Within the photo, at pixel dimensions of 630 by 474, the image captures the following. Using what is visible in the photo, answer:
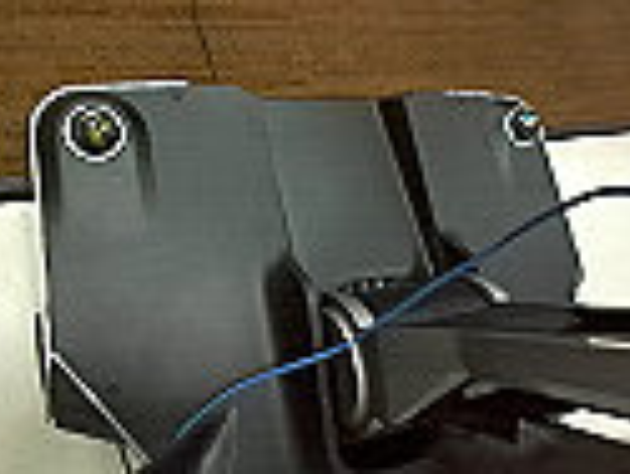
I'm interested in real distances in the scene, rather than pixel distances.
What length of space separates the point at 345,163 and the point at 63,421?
39.5 cm

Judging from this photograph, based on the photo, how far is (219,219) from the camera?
0.443 metres

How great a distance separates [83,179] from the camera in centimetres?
40.5

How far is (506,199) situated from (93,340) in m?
0.512

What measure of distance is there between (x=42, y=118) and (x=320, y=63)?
596mm

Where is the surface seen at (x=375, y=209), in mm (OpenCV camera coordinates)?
(73, -34, 556)

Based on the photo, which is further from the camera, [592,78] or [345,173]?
[592,78]

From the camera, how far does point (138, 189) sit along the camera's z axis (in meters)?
0.422

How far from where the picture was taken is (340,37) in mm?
923

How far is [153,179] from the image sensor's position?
1.410 feet

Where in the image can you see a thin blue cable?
[385,320]

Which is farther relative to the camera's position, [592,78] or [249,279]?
[592,78]

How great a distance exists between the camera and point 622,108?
1.191 m

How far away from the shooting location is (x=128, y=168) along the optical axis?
0.421 metres

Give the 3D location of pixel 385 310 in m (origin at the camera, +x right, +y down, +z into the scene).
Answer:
(0.060, 0.062, 0.389)

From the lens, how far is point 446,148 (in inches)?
23.06

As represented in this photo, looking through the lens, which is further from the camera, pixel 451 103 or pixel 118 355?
pixel 451 103

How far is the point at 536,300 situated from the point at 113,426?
504 mm
